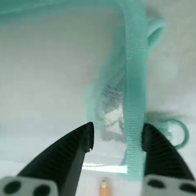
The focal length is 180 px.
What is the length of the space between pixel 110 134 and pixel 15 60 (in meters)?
0.108

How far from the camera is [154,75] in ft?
0.467

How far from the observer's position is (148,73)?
14.3 centimetres

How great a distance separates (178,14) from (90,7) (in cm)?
6.0

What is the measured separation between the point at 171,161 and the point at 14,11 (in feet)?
0.491

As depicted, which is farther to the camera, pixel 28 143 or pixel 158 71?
pixel 28 143

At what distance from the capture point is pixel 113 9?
0.427 ft

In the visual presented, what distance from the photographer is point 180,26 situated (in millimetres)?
123

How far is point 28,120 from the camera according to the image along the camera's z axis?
0.654 ft

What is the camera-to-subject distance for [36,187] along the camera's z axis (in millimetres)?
72

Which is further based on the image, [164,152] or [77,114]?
[77,114]

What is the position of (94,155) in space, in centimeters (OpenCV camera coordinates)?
(-0.4, 6.3, 20.6)

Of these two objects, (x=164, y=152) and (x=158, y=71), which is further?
(x=158, y=71)

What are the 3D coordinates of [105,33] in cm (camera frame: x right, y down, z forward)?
(0.5, -4.9, 13.9)

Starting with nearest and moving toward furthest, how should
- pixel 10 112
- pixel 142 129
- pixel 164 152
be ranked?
pixel 164 152 < pixel 142 129 < pixel 10 112

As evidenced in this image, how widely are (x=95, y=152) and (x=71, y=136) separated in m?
0.098

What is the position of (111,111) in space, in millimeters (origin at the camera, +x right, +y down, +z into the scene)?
(11, 11, 160)

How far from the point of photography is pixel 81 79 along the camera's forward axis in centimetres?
16.1

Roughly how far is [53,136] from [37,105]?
4.2cm

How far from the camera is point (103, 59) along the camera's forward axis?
0.490 ft

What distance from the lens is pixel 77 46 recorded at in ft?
0.480

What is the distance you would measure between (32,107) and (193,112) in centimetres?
14.8

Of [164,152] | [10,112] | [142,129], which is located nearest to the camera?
[164,152]
